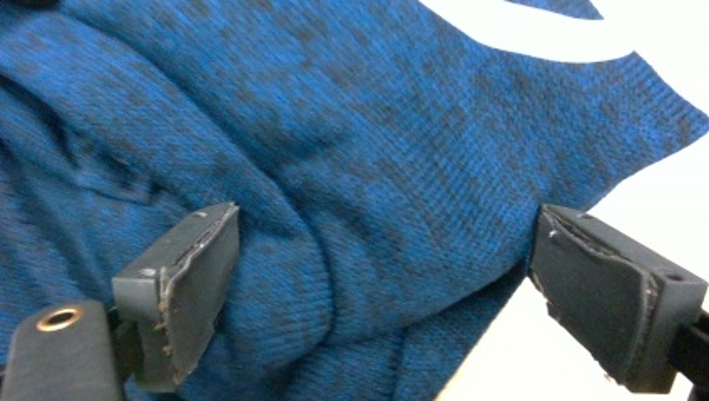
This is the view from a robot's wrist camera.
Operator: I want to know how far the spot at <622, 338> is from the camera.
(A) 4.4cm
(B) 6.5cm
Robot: B
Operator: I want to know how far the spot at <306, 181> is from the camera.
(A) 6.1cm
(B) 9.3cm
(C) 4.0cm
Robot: B
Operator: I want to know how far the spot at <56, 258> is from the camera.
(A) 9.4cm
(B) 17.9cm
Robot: A
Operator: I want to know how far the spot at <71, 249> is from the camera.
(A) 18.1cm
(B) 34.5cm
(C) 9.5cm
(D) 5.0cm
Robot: C
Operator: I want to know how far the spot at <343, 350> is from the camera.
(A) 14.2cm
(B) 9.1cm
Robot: B
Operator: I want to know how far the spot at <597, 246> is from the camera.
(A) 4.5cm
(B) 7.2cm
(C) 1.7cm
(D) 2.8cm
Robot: B
